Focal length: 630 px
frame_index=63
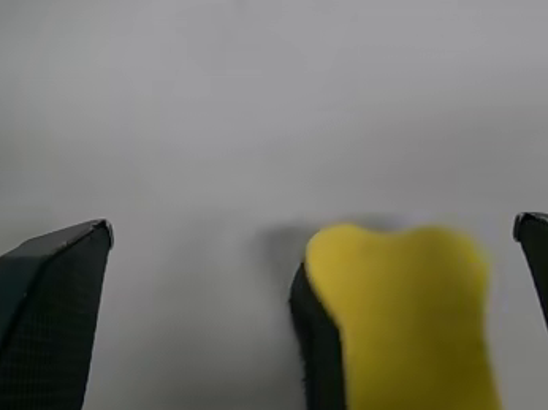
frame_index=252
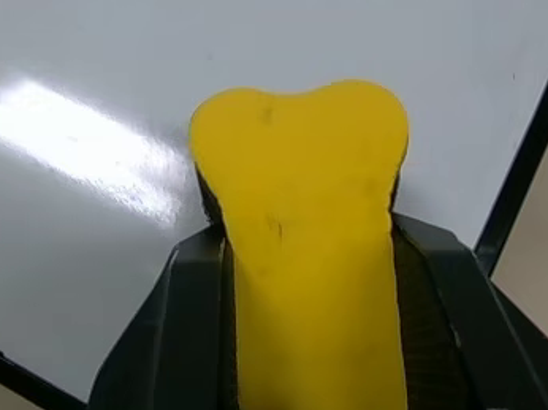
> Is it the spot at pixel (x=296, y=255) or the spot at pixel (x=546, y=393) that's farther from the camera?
The spot at pixel (x=296, y=255).
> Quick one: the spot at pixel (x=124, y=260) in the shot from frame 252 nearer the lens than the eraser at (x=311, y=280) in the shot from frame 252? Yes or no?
No.
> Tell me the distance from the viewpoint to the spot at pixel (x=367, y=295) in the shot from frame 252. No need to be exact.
94 millimeters.
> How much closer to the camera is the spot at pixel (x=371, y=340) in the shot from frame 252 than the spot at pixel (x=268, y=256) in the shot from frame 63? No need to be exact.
48 millimeters.
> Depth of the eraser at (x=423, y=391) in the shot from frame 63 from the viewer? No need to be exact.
112 millimeters.
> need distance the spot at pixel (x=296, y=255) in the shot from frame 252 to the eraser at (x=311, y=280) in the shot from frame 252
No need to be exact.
4 millimeters.
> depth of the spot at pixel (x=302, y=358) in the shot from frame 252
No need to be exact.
90 millimeters.
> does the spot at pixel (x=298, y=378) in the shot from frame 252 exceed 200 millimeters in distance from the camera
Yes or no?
No.
